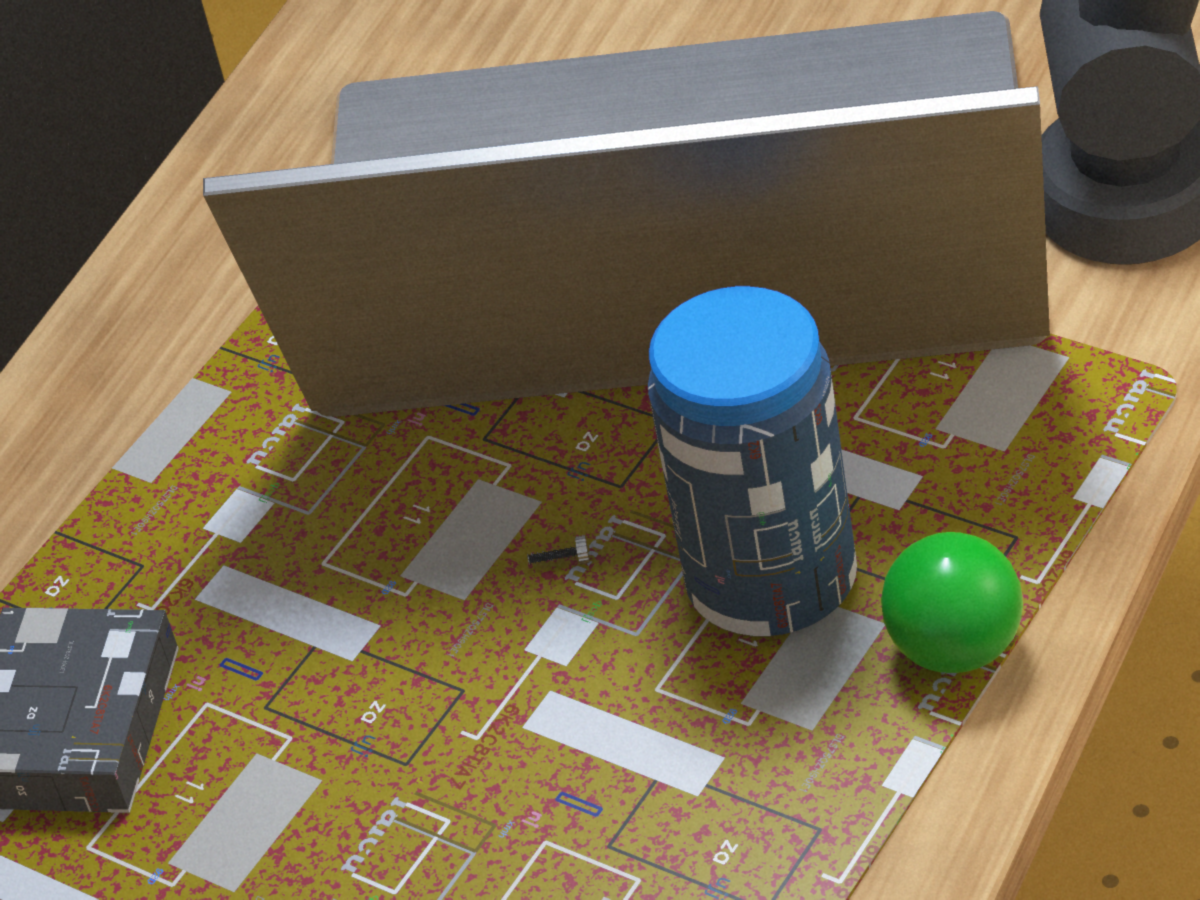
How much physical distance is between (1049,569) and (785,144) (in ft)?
0.72

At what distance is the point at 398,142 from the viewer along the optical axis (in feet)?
5.47

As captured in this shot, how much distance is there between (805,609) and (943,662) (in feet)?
0.23

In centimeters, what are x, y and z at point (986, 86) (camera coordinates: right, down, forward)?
(18.2, -17.2, 163.4)

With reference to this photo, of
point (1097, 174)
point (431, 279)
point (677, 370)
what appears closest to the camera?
point (677, 370)

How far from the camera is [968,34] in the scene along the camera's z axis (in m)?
1.66

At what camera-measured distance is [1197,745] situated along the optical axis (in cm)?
212.5

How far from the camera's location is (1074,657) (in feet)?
4.60

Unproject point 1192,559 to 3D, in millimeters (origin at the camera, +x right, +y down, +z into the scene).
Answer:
(382, 71, 2230)

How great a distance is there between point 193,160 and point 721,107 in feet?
0.87

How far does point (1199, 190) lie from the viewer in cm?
153.7

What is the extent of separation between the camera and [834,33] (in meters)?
1.68

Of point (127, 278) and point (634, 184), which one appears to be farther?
point (127, 278)

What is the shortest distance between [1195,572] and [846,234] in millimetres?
862

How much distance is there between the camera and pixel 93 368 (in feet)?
5.28

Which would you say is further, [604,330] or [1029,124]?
[604,330]

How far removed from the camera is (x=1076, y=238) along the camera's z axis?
1.55 metres
